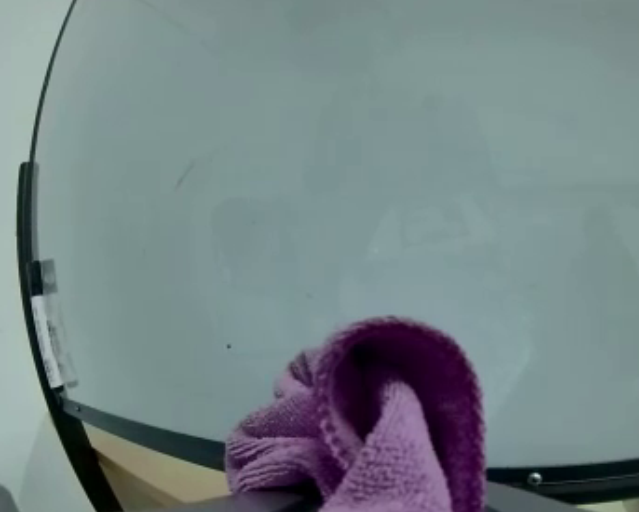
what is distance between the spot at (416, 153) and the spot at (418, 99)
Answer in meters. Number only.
0.077

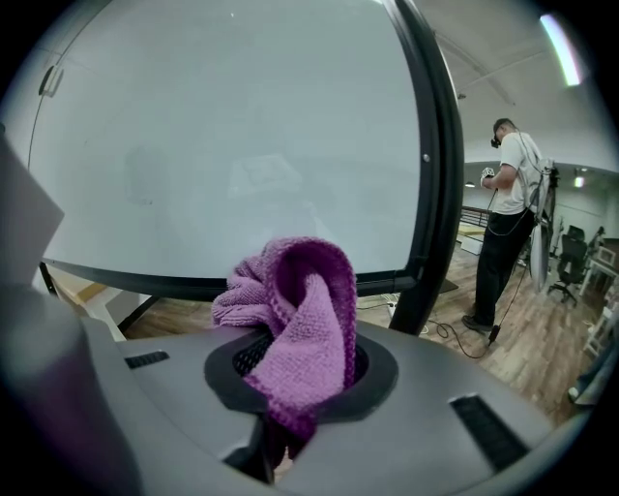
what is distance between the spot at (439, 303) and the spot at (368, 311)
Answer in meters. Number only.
0.723

